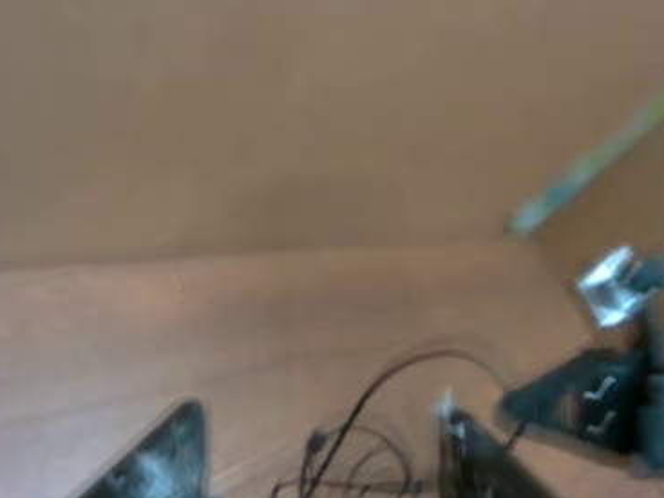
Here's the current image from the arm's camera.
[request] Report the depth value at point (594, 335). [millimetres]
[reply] 1119
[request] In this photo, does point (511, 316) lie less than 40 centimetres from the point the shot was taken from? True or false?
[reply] False
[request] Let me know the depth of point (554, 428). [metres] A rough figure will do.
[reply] 0.40
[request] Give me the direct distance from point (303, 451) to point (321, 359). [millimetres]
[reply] 127
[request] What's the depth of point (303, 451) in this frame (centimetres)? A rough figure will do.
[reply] 67
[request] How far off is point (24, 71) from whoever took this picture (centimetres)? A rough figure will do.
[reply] 44
